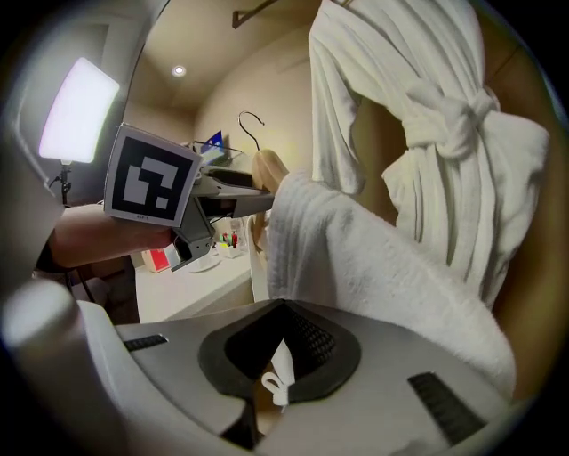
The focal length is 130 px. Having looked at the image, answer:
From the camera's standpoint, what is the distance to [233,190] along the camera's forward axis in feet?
0.486

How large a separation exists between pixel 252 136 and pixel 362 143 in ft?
1.616

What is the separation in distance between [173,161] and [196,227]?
0.234 feet

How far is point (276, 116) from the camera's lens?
0.482 m

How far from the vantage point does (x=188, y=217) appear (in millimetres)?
118

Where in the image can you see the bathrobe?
[356, 258]

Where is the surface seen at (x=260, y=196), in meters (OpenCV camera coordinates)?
(-0.034, -0.043, 0.170)

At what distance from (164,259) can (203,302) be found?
0.435m

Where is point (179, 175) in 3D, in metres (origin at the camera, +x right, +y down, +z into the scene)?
(-0.083, -0.043, 0.085)

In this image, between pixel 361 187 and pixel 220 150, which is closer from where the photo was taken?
pixel 361 187

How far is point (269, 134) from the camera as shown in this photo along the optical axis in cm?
51.7

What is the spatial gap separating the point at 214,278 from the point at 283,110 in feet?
2.271

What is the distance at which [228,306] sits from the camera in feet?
1.116

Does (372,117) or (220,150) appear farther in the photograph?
(220,150)

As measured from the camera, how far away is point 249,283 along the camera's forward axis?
41.9cm

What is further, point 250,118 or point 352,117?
point 250,118

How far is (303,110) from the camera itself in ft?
1.376

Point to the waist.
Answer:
(462, 116)

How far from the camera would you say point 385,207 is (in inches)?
14.50
